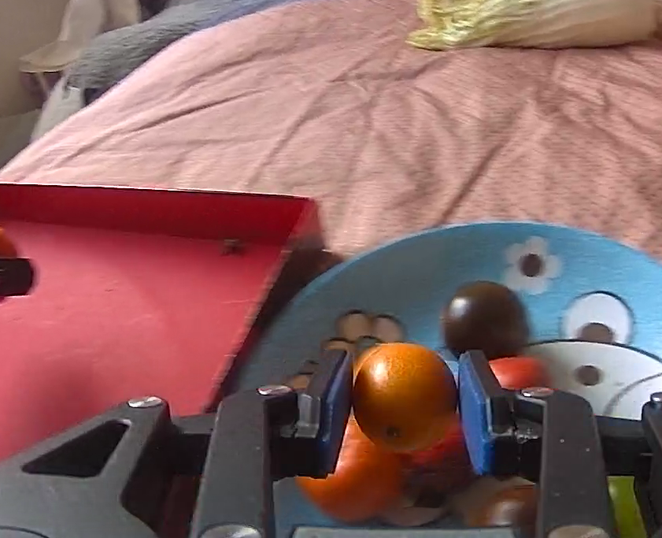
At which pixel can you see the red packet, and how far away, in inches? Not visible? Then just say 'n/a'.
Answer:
n/a
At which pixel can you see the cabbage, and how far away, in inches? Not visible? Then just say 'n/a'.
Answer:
538,1, 15.9 inches
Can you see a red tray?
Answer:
yes
